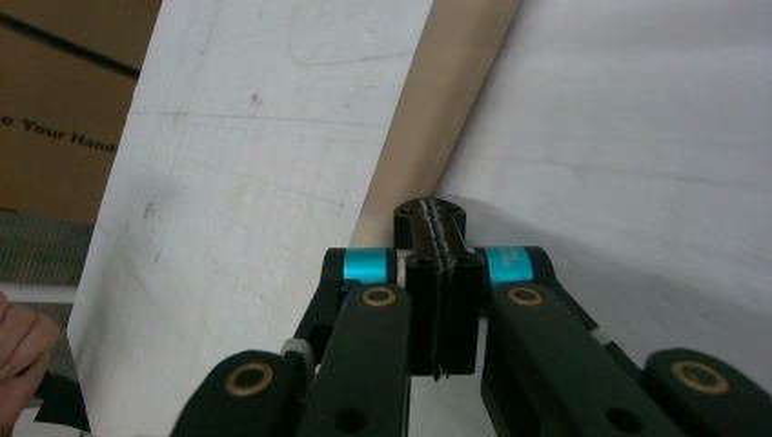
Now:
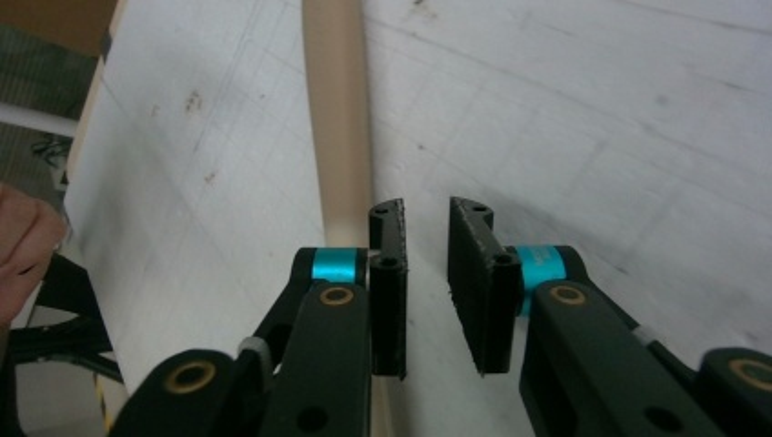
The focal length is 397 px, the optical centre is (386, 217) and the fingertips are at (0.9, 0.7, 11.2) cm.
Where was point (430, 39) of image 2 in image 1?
[260, 116]
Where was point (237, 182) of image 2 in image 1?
[171, 253]
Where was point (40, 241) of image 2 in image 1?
[37, 341]
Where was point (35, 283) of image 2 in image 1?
[32, 389]
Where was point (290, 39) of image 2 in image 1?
[198, 145]
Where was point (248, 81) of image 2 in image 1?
[177, 181]
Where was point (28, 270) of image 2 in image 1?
[25, 371]
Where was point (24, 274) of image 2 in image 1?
[22, 375]
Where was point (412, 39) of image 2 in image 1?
[253, 119]
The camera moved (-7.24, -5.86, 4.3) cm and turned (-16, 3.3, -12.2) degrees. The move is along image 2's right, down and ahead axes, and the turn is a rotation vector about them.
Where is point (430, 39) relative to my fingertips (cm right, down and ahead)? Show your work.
In image 1: (260, 116)
Lens distortion: small
Without the rotation = (260, 116) rotated by (16, -3.3, 12.2) degrees = (257, -50)
Disparity in x = 257 − 430 = -173 px
Pixels from centre = 257 − 386 = -129 px
Depth = (focal length × move right − pixels from centre × move ahead) / disparity = (397 × (-7.24) − (-129) × 4.3) / (-173) = (-2874.28 − (-554.7)) / (-173) = -2319.58 / (-173) = 13.4 cm
Right of the camera = (x − centre x) × depth / focal length = (430 − 386) × 13.4 / 397 = 1.5 cm
Down from the camera = (y − centre y) × depth / focal length = (39 − 217) × 13.4 / 397 = -6.0 cm
From the fingertips = (right, down, depth) − fingertips = (1.5, -6.0, 13.4) − (0.9, 0.7, 11.2) = (0.6, -6.7, 2.2) cm
Between the fingers? no
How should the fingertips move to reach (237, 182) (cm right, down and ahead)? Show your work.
In image 1: (171, 253)
Lens distortion: small
Without the rotation = (171, 253) rotated by (16, -3.3, 12.2) degrees = (142, 89)
Disparity in x = 142 − 237 = -95 px
Pixels from centre = 142 − 386 = -244 px
Depth = (focal length × move right − pixels from centre × move ahead) / disparity = (397 × (-7.24) − (-244) × 4.3) / (-95) = (-2874.28 − (-1049.2)) / (-95) = -1825.08 / (-95) = 19.2 cm
Right of the camera = (x − centre x) × depth / focal length = (237 − 386) × 19.2 / 397 = -7.2 cm
Down from the camera = (y − centre y) × depth / focal length = (182 − 217) × 19.2 / 397 = -1.7 cm
From the fingertips = (right, down, depth) − fingertips = (-7.2, -1.7, 19.2) − (0.9, 0.7, 11.2) = (-8.1, -2.4, 8.0) cm
Between the fingers? no
